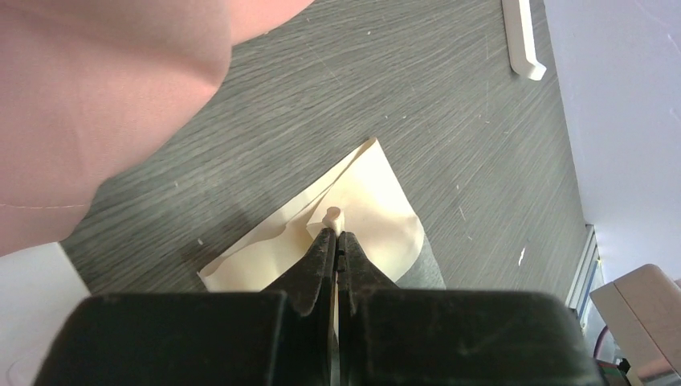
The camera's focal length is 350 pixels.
the depth at the spot at x=196, y=157, in centimetres? 15.4cm.
How far apart, point to point, are the spot at x=514, y=41 and the spot at x=120, y=237, in centimetres? 43.3cm.
How far does the spot at x=120, y=237 lie from the point of view of this shot, in centimetres? 13.3cm.
